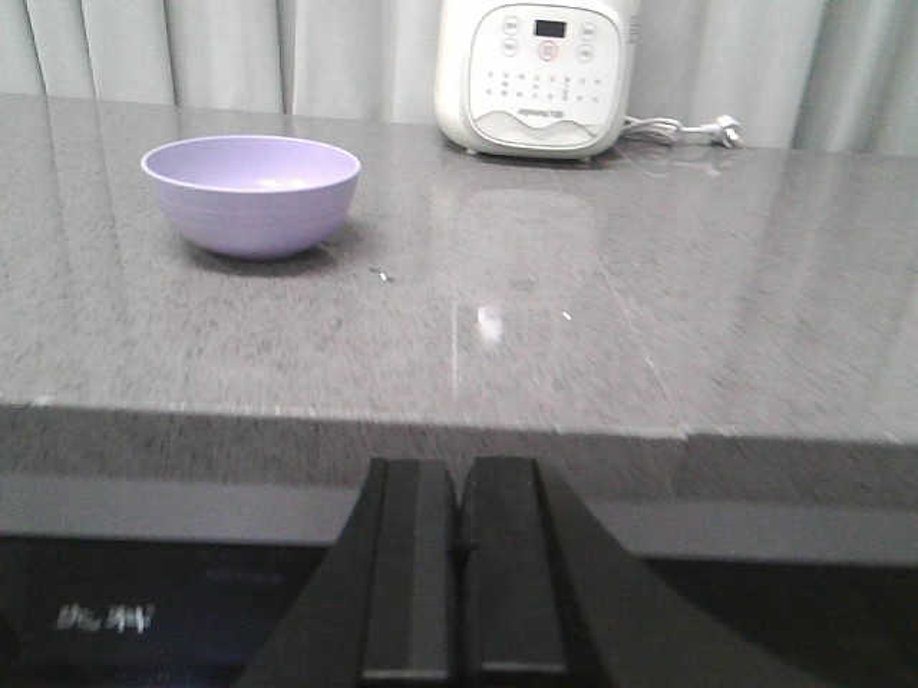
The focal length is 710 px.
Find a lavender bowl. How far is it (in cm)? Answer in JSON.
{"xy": [247, 197], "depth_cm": 40.5}
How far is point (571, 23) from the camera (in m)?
0.673
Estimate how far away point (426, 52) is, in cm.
85.8
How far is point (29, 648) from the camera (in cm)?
38.3
